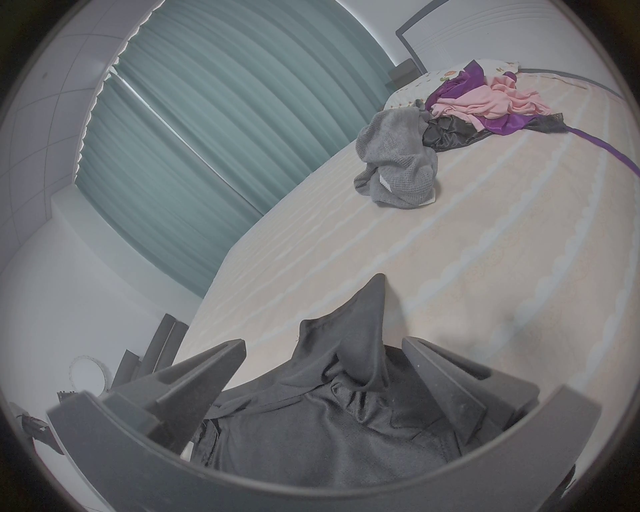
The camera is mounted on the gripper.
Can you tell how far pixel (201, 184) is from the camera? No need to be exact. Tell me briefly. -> The camera is separated from pixel (201, 184) by 1295 mm.
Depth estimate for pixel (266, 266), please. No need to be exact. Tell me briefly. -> In this image, the depth of pixel (266, 266) is roughly 491 mm.
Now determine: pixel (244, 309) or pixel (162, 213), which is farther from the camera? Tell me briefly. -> Seen from the camera, of pixel (244, 309) and pixel (162, 213) the further one is pixel (162, 213).
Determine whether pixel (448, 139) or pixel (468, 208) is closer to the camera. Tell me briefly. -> Measured from the camera, the closer of pixel (448, 139) and pixel (468, 208) is pixel (468, 208).
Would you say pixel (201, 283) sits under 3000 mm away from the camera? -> Yes.
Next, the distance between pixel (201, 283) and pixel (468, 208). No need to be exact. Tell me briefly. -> In the real scene, pixel (201, 283) and pixel (468, 208) are separated by 2546 mm, point to point.
